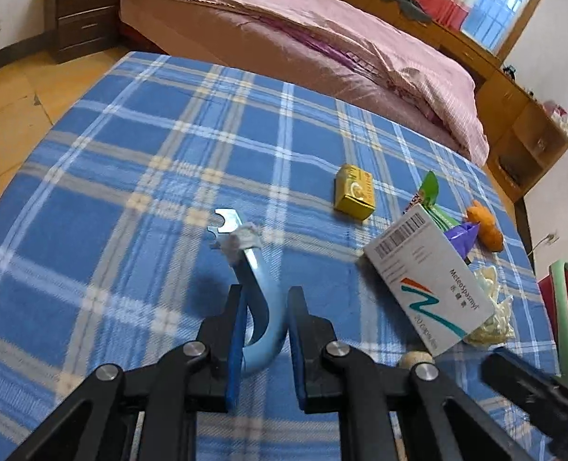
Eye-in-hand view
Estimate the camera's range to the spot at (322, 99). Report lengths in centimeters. 32.1 cm
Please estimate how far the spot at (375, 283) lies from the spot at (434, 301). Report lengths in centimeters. 4.4 cm
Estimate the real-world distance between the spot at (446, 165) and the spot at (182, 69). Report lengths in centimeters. 35.1 cm
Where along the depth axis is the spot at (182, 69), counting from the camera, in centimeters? 26.8 cm
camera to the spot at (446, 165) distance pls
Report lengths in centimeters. 34.4 cm
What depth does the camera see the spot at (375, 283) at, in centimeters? 18.6 cm
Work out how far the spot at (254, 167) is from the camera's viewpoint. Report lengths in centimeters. 21.1 cm
